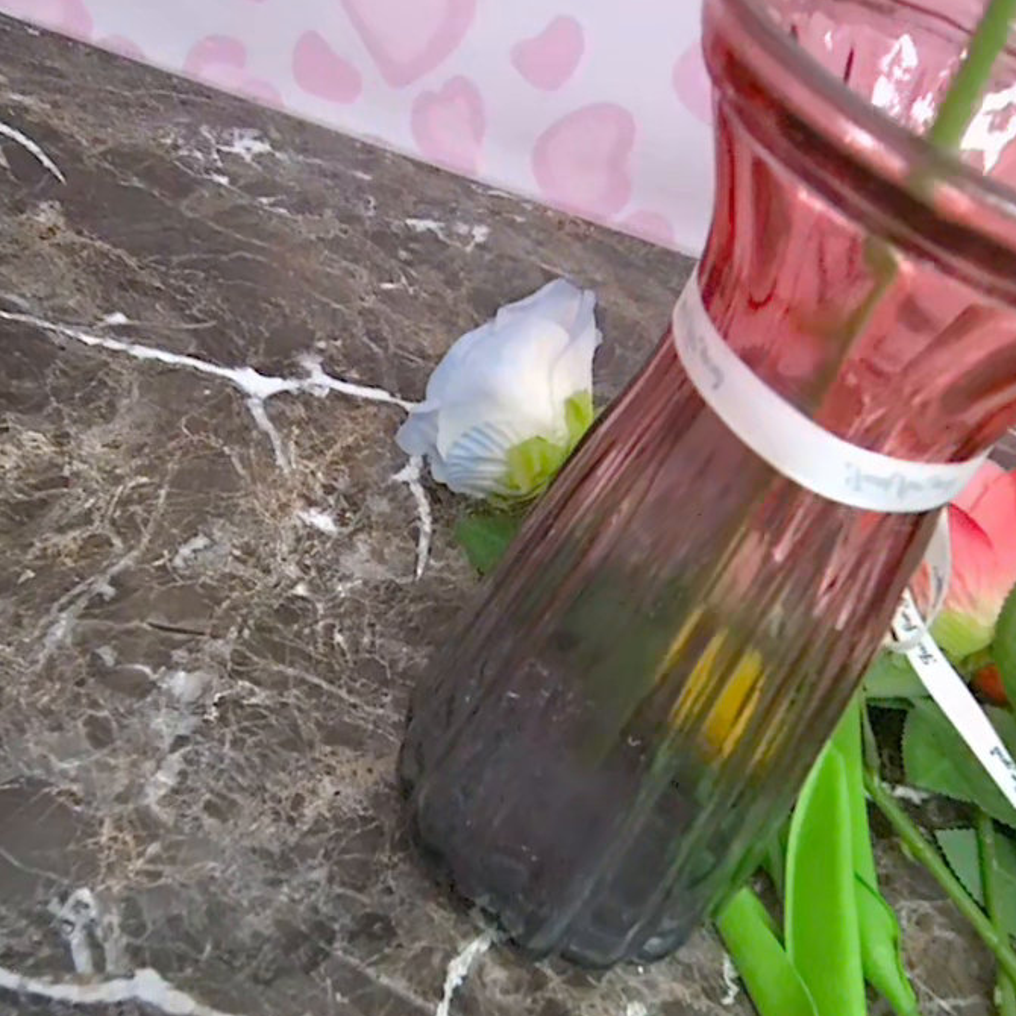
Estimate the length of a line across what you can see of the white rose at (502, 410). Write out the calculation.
Real size ≈ 7.7 cm
Opposite edges: (451, 487), (583, 290)
Apparent size = √((583 − 451)² + (487 − 290)²) = 237 px
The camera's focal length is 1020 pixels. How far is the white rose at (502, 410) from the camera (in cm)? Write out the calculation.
Distance from the camera = focal length × real size / apparent size = 1020 × 7.7 / 237 = 33.1 cm
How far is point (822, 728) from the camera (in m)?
0.216
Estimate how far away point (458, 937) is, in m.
0.280
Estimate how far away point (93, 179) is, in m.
0.435
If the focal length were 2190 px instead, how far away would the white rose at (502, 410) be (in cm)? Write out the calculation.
Distance from the camera = focal length × real size / apparent size = 2190 × 7.7 / 237 = 71.2 cm
